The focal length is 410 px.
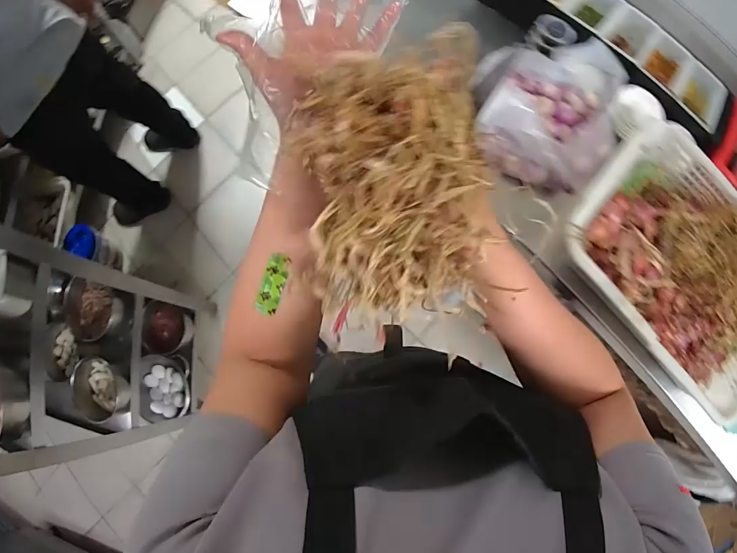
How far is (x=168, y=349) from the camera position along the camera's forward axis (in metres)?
1.13

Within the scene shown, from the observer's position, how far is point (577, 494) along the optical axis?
210mm

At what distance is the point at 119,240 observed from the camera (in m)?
1.40

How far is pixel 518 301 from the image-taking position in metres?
0.30

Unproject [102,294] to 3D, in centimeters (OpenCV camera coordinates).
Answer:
(-63.0, 5.2, 82.8)

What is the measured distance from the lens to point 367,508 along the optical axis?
0.694 ft

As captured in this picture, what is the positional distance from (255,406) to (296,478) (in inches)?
3.25

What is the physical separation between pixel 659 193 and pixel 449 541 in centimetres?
49.6

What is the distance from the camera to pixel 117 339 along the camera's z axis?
0.87 m

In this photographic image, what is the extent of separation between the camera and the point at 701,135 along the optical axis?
1.386 ft

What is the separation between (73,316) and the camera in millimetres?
779

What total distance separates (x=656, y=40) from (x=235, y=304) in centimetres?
70.9

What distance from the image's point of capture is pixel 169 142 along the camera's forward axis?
1406 millimetres

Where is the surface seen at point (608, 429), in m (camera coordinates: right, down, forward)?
(0.197, 0.131, 0.283)

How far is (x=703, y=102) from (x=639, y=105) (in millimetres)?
162

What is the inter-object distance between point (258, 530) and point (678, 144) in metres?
0.60

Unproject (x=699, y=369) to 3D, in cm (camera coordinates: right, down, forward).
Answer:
(42.2, 13.0, 39.4)
